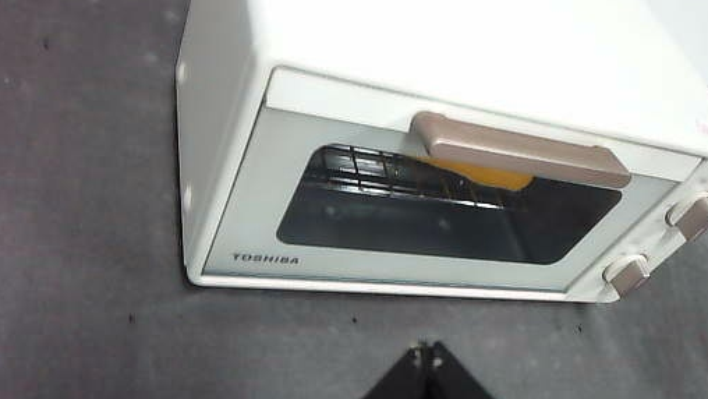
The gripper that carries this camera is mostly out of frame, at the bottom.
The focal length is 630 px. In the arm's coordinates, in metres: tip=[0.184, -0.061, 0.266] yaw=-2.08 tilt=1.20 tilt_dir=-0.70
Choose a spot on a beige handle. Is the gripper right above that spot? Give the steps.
Beige handle: at (517, 151)
Going straight down, the gripper lands: below the picture
Offset right in the picture ~ 0.078 m
Offset up in the picture ~ 0.192 m
Picture right, in the arm's axes = (cos(yaw), sin(yaw)) = (cos(-2.08), sin(-2.08)) = (-0.487, -0.873)
Picture up, in the arm's axes = (-sin(yaw), cos(yaw)) = (0.873, -0.487)
Move = offset right * picture right + offset up * picture up = 0.078 * (-0.487, -0.873) + 0.192 * (0.873, -0.487) = (0.130, -0.162) m
Goal = tip + move = (0.184, -0.061) + (0.130, -0.162) = (0.314, -0.223) m
Length of the move = sqrt(0.130**2 + (-0.162)**2) = 0.208 m
Lined up (within 0.02 m)? 0.208 >= 0.02, so no
